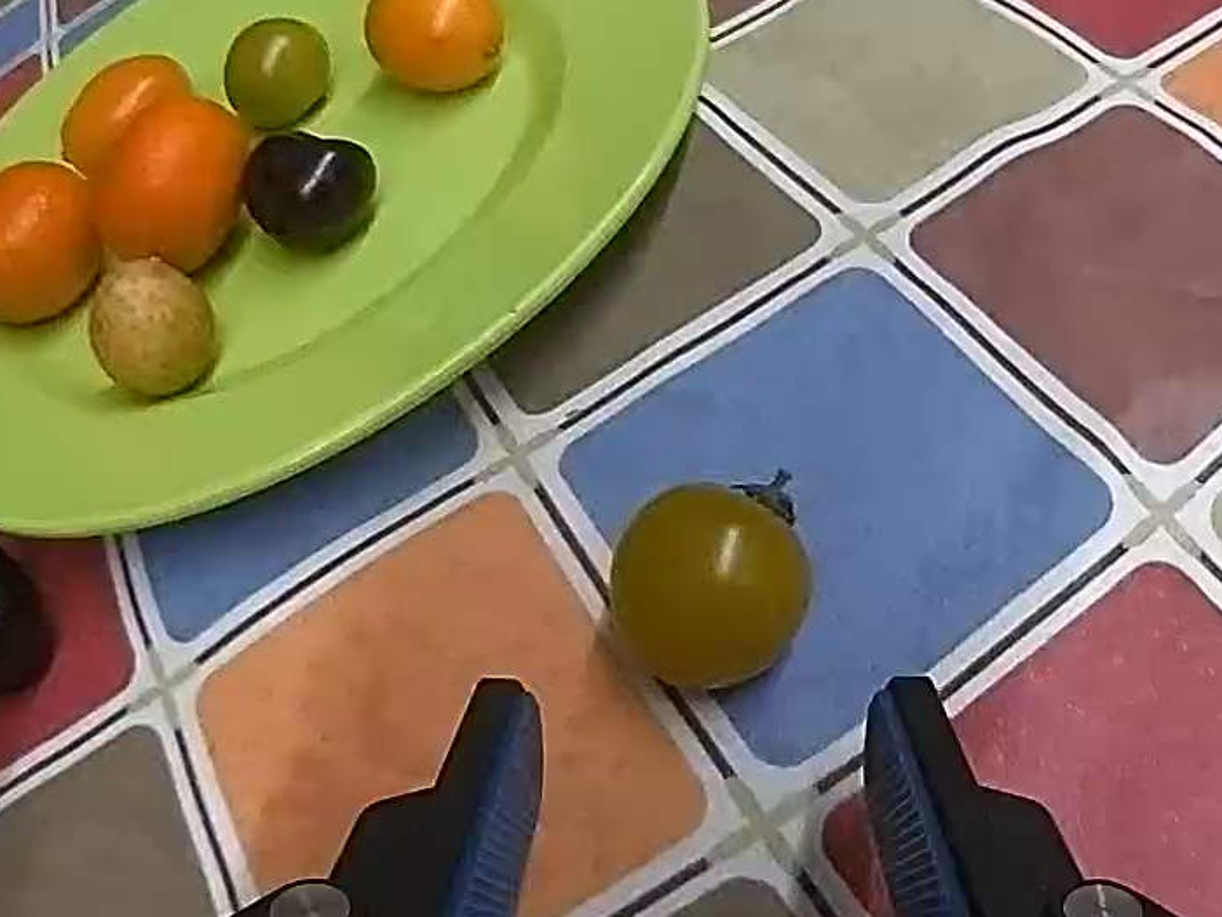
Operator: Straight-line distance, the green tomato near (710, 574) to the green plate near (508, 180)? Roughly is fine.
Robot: 0.11 m
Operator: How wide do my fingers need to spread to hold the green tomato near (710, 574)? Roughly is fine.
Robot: 0.03 m
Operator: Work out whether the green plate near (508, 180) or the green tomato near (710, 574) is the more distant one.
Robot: the green plate
